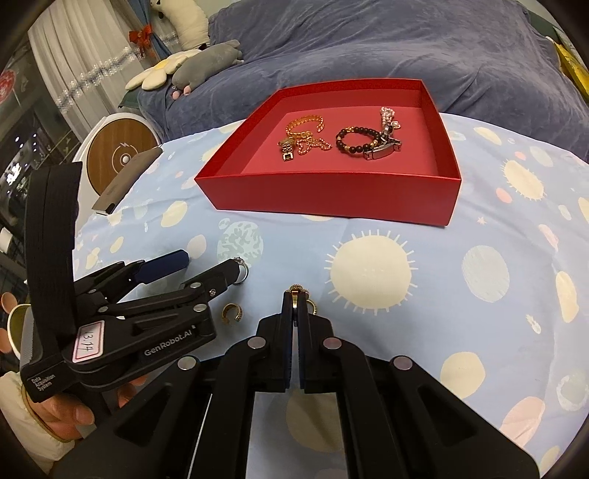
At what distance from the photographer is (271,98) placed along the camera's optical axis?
1.035ft

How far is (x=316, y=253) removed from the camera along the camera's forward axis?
181mm

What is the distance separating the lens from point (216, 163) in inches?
9.43

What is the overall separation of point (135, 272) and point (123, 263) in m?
0.029

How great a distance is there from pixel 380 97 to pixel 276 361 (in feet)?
1.190

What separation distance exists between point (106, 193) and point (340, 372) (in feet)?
2.039

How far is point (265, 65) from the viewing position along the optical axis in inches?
29.63

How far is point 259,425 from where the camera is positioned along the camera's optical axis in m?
0.112

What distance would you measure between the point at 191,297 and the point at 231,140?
21.0 centimetres

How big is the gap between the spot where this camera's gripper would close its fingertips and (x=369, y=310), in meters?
0.052

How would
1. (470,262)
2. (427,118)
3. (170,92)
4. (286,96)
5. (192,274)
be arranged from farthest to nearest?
(170,92)
(286,96)
(427,118)
(192,274)
(470,262)

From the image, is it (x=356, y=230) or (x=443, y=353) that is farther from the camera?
(x=356, y=230)

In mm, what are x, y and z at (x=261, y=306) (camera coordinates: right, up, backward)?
(-26, -51, -167)

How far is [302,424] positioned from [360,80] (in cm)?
40.4

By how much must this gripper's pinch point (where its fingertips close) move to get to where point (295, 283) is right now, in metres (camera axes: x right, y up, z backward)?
(-0.001, 0.003, -0.042)

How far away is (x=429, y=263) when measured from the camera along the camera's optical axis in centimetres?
14.7

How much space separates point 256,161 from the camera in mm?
287

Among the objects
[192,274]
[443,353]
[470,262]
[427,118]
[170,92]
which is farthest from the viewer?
[170,92]

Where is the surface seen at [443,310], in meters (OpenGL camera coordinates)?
(0.101, -0.048, -0.125)

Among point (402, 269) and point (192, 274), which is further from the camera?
point (192, 274)

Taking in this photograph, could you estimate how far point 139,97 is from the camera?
860 millimetres

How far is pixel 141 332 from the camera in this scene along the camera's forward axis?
86 millimetres

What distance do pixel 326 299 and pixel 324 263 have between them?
3.0 cm

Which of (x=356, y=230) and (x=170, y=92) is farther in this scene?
(x=170, y=92)

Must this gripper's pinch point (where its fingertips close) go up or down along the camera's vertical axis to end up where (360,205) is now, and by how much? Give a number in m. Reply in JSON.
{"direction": "up", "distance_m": 0.063}

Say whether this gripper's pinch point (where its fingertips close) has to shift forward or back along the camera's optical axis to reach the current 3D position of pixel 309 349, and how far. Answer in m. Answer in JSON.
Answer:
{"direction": "back", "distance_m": 0.049}

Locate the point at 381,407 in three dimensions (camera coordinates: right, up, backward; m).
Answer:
(0.024, -0.047, -0.047)
